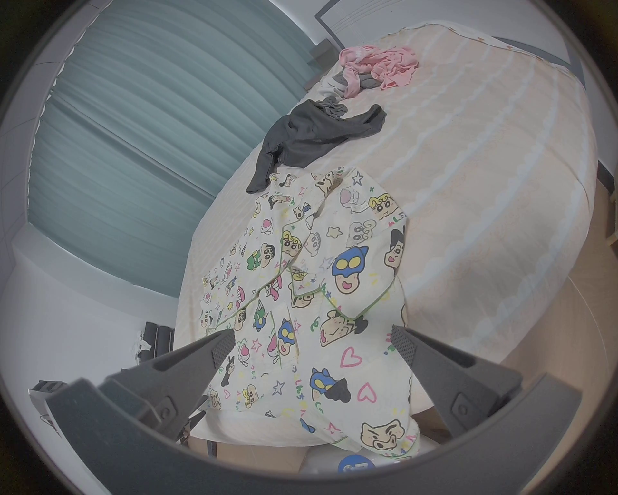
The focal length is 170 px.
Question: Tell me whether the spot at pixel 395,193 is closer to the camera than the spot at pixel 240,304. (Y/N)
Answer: Y.

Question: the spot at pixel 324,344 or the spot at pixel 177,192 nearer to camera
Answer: The spot at pixel 324,344.

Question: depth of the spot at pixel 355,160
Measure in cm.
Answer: 29.6 centimetres.

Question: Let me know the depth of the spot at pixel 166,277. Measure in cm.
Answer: 172.8 centimetres.

